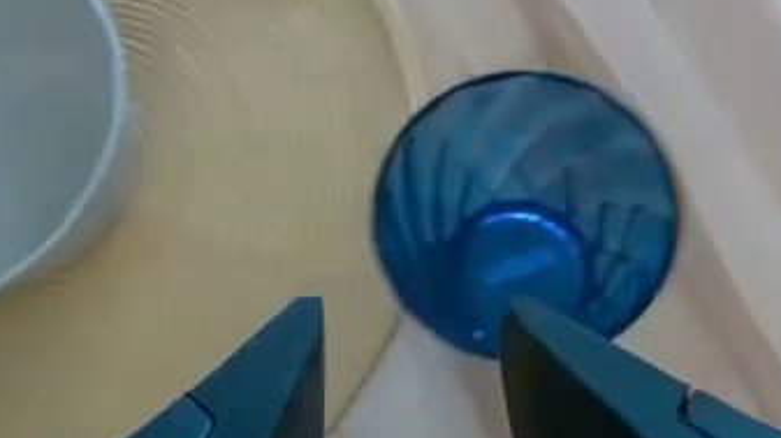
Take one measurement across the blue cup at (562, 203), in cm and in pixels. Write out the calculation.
Actual size ≈ 8.8 cm
Opposite edges: (375, 237), (676, 183)
Size in the image = √((676 − 375)² + (237 − 183)²) = 306 px
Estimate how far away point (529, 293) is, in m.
0.321
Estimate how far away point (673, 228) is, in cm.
21.0
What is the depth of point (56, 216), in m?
0.370
